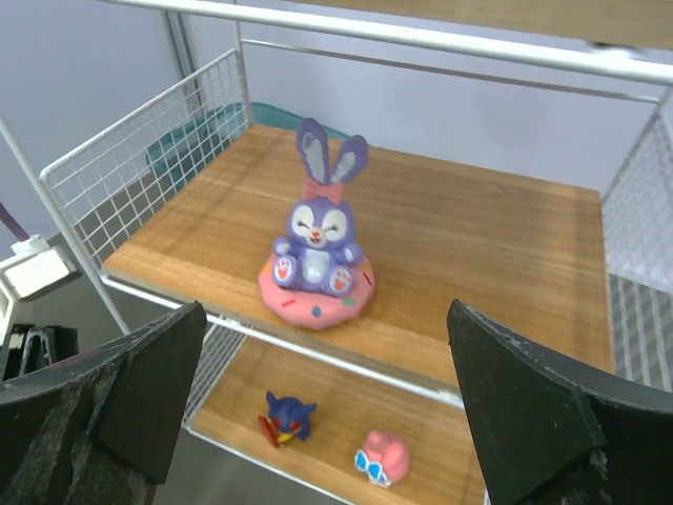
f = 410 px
Set the gripper width for the pink toy at (384, 458): how wide is it?

~0.048 m.

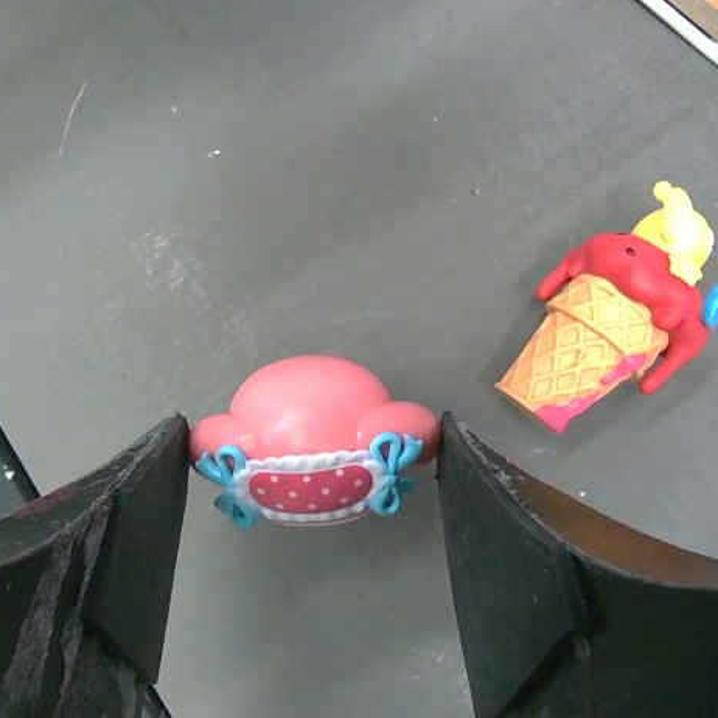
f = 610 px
Set the gripper width for the small figurine at (313, 445): how wide is it?

~0.037 m.

